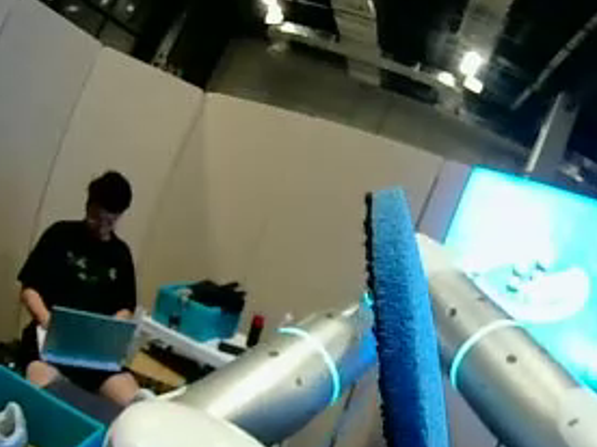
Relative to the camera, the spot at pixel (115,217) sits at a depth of 192.5 centimeters.
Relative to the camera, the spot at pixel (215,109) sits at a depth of 286.2 centimeters.
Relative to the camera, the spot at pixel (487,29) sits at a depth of 445.9 centimeters.
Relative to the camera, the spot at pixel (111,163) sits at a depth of 265.9 centimeters.
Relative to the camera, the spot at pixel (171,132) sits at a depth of 287.2 centimeters.
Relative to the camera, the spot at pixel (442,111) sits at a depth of 616.6 centimeters.
